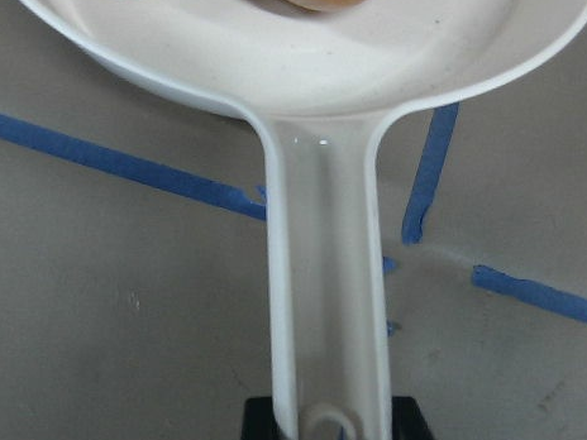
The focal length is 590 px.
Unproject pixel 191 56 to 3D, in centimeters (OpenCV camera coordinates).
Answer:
(-3.8, -6.1, 22.1)

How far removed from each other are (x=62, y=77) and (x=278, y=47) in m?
0.093

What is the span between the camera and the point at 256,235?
0.242 meters

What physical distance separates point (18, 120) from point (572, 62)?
24.1 cm

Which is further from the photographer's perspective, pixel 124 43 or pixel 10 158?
pixel 10 158

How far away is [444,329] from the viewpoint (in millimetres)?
243

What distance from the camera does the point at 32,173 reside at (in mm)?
238

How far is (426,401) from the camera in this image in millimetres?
238

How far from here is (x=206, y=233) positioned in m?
0.241

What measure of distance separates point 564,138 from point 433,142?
5.9 centimetres

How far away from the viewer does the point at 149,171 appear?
24.2 centimetres

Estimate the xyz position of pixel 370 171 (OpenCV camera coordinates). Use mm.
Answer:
(20, -13, 156)

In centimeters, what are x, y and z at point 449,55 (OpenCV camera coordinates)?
(6.0, -6.4, 22.8)

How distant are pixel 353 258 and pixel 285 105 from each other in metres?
0.089

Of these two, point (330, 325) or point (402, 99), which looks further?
point (402, 99)

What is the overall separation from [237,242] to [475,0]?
13.3 cm

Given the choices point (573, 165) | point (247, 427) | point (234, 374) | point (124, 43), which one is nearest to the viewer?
point (247, 427)

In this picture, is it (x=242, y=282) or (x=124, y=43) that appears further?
(x=242, y=282)

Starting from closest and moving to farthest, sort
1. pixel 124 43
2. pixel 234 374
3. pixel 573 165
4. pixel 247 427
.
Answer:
pixel 247 427, pixel 124 43, pixel 234 374, pixel 573 165

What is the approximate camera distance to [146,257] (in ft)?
0.778

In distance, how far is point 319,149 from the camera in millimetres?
157

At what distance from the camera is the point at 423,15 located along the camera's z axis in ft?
0.758

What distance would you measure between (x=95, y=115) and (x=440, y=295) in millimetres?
162
